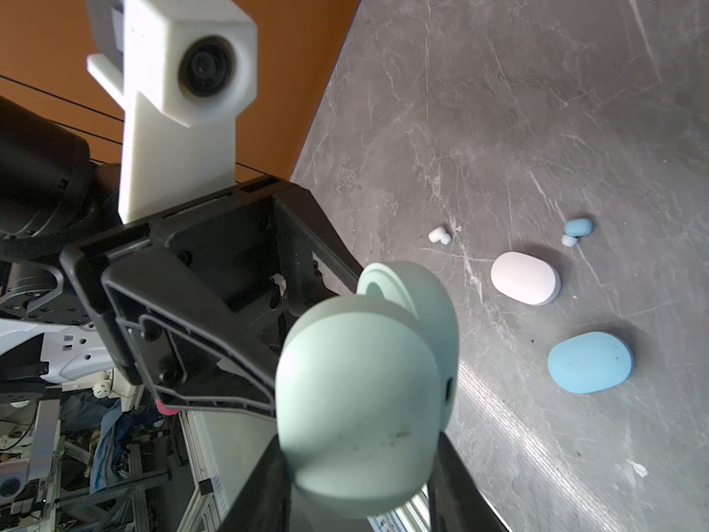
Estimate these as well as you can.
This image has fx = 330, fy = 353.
[request] How far away does the mint green charging case at 360,408 sit from the point where this was shot in mm?
[reply] 73
[request] Is the separation between point 297,389 and the camera under 130 mm? Write 1 for yes and 0 for no.
[reply] 1
[request] How far does point 461,274 lie from the point of view of this shot in mm?
[reply] 380
[request] I'm wondering how far point 461,274 is from the mint green charging case at 360,408. (Unit: mm)
[reply] 330
[request] Give me the range from the camera to point 222,270. (Unit: mm)
[reply] 155
[request] Camera-to-point 19,296 range in mm?
[reply] 208
[request] Pick the nearer of point 267,103 and point 388,306.
[reply] point 388,306
[request] How far are point 19,296 and point 297,389 from each other in mm?
[reply] 235
